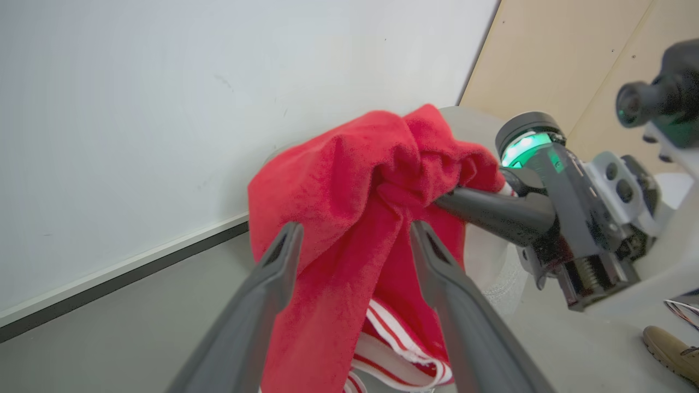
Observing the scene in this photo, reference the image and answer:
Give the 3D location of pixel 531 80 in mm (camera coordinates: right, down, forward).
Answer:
(952, -669, 1359)

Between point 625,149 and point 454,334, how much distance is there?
1.676 m

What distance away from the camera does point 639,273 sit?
10.1cm

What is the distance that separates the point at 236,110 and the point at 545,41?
1.516 meters

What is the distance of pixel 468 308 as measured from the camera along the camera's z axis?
0.067 metres

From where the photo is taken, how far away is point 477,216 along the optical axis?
0.437 feet

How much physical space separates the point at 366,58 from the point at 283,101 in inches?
13.09

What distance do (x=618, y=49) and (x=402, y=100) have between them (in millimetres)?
971

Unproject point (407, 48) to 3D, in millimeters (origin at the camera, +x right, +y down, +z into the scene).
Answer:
(216, -590, 975)

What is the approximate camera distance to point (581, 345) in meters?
0.719

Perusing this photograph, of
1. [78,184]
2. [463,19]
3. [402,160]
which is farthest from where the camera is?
[463,19]

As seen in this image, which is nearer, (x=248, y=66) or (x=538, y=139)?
(x=538, y=139)

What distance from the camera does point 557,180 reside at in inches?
5.63

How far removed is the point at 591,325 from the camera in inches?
30.65

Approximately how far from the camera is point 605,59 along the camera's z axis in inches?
44.19

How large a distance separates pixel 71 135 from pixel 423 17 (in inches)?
41.84

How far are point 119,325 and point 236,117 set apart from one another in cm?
51.7

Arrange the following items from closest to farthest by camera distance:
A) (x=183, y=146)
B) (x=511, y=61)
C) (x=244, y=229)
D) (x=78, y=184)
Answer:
(x=78, y=184) < (x=183, y=146) < (x=244, y=229) < (x=511, y=61)

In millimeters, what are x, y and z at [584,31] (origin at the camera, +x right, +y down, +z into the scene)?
(1069, -805, 1150)

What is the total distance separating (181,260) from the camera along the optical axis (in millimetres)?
685

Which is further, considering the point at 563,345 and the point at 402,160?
the point at 563,345

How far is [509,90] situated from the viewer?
4.764 feet

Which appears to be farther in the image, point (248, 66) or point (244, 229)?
point (244, 229)
